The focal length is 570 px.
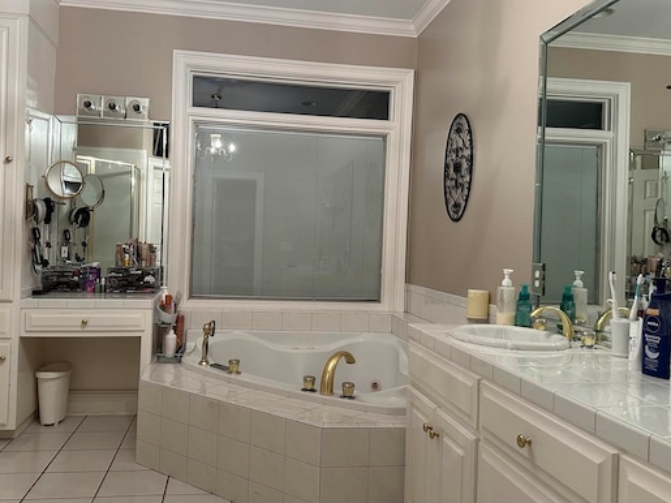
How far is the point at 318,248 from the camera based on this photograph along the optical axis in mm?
3905

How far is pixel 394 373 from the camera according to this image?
3.49 metres

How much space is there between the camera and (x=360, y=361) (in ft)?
11.7

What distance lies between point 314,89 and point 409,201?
998 millimetres

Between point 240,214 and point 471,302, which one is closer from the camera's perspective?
point 471,302

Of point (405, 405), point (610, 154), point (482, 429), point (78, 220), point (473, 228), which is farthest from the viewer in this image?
point (78, 220)

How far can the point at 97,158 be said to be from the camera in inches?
139

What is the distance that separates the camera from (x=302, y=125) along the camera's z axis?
12.5 ft

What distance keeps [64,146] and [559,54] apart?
285cm

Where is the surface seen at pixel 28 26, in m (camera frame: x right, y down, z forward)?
(-1.64, -1.20, 2.94)

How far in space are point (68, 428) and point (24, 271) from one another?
0.97 m

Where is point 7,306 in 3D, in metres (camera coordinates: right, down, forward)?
(-1.76, 0.30, 2.98)

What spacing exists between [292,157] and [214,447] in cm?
203

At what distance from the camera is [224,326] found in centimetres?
361

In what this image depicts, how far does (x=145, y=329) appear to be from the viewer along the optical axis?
316 centimetres

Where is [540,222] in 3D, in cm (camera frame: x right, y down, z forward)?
(81, -12, 228)

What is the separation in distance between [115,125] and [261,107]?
3.10ft

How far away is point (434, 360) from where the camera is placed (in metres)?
1.97

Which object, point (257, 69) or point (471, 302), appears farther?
point (257, 69)

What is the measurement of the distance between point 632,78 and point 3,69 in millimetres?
2941

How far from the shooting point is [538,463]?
1304mm

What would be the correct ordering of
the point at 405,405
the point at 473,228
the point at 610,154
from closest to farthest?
the point at 610,154 < the point at 405,405 < the point at 473,228

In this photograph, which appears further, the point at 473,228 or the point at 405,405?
the point at 473,228
